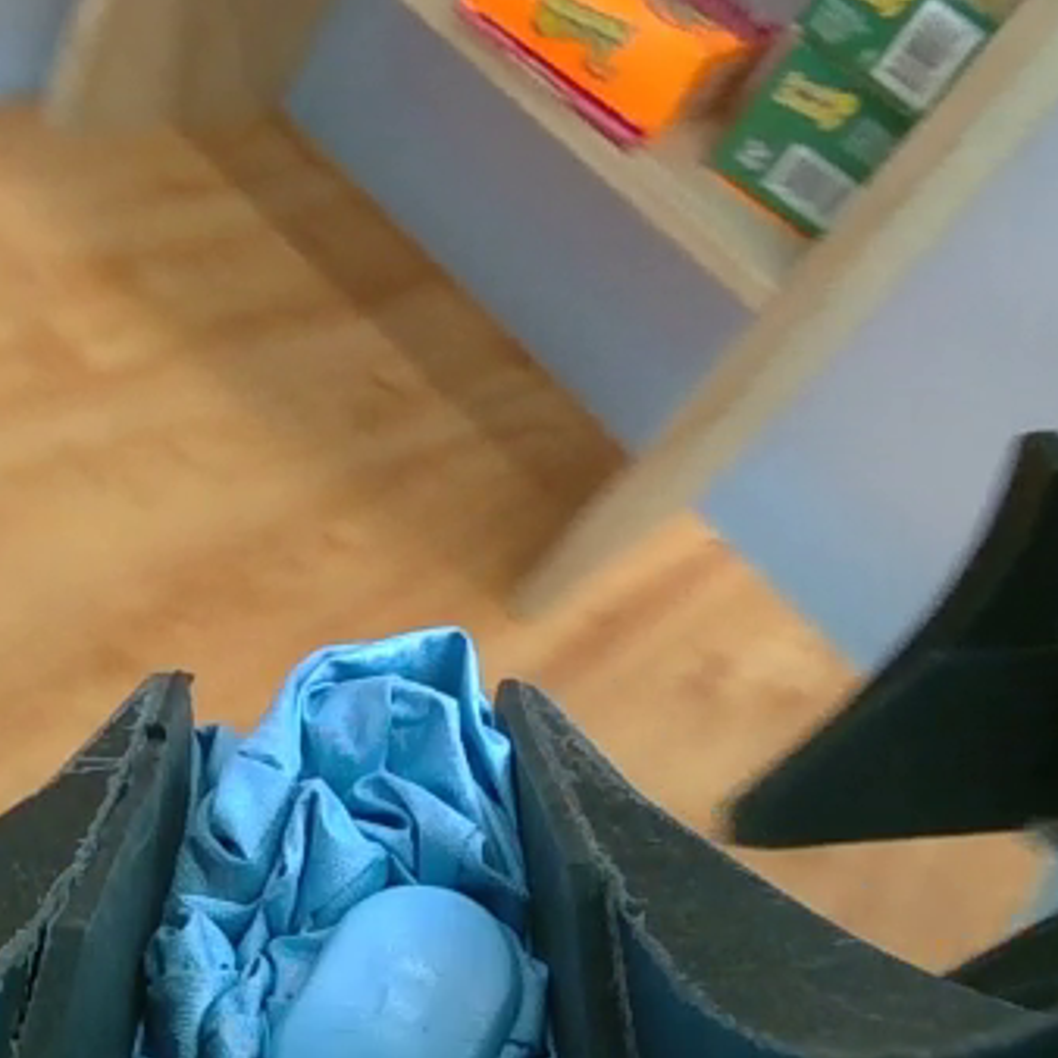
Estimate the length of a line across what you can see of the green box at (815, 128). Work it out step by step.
Physical size ≈ 6.2 cm
Opposite edges: (760, 202), (854, 77)
Size in pixels = √((854 - 760)² + (202 - 77)²) = 156 px
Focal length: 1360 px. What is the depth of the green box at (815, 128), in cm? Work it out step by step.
Distance = focal length · physical size / size in pixels = 1360 · 6.2 / 156 = 54.1 cm
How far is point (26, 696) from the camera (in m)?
0.516
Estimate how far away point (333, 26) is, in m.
0.891
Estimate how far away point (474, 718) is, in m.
0.122
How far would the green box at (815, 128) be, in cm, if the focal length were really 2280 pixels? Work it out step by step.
Distance = focal length · physical size / size in pixels = 2280 · 6.2 / 156 = 90.6 cm
